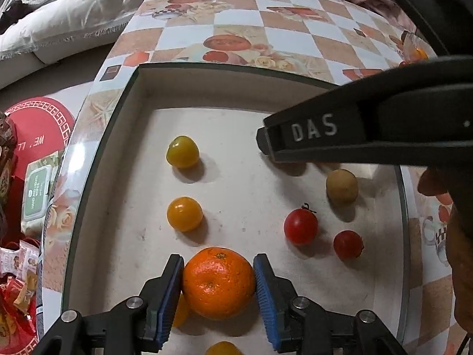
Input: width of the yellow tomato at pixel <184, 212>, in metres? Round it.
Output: 0.02 m
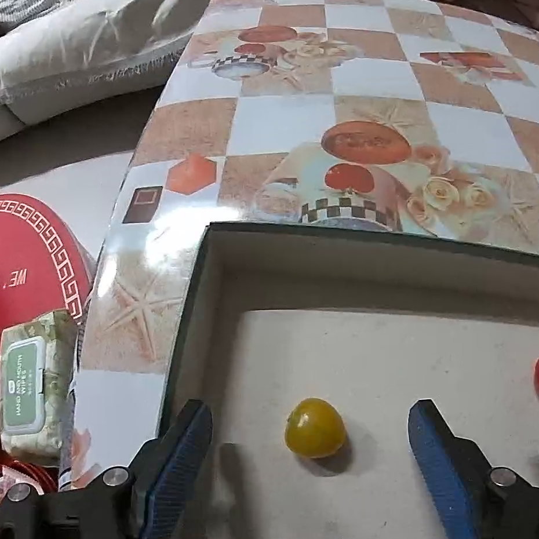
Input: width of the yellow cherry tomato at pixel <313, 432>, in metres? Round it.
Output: 0.02 m
